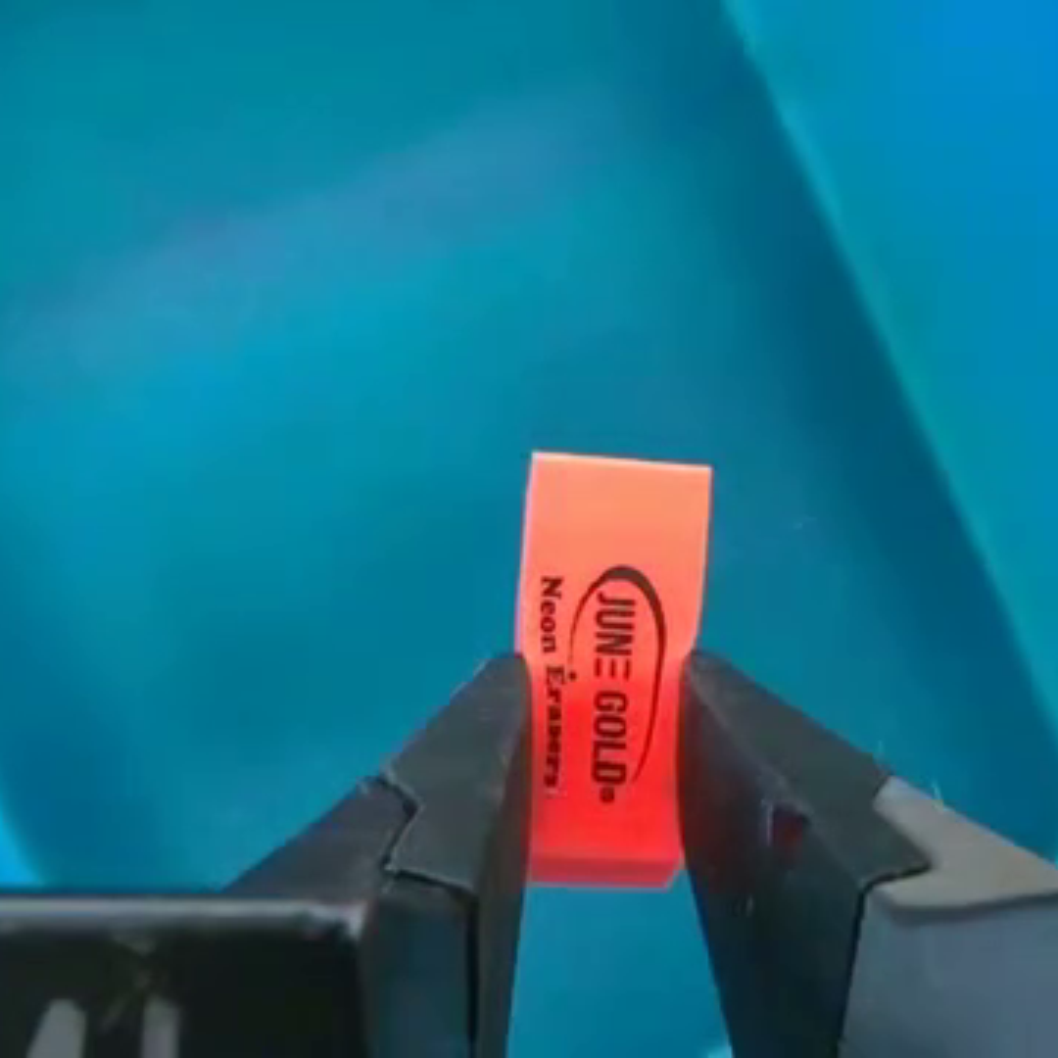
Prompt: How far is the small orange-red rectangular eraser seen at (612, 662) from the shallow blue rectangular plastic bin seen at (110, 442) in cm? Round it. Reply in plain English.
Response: Estimated: 10 centimeters.

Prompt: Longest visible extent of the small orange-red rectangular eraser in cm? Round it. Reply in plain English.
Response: Looks like 5 centimeters.

